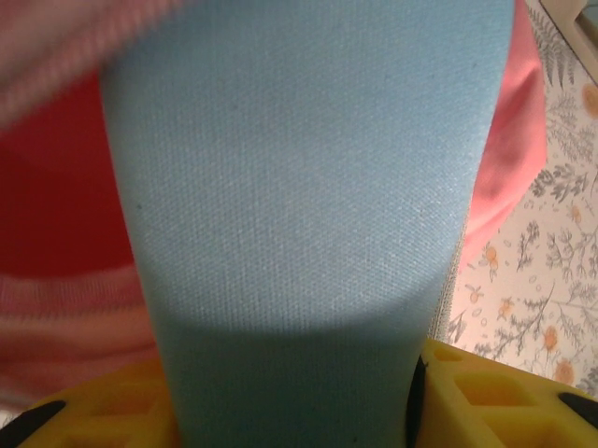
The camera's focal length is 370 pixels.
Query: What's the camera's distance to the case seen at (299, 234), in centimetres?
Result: 5.4 centimetres.
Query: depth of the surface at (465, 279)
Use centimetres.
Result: 29.4 centimetres.
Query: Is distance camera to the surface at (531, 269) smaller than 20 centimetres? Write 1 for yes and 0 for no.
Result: 0
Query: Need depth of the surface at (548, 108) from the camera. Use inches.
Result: 14.5 inches.
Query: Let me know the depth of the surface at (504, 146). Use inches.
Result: 5.5 inches.
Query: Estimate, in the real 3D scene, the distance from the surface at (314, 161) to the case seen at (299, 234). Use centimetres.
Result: 1.1 centimetres.
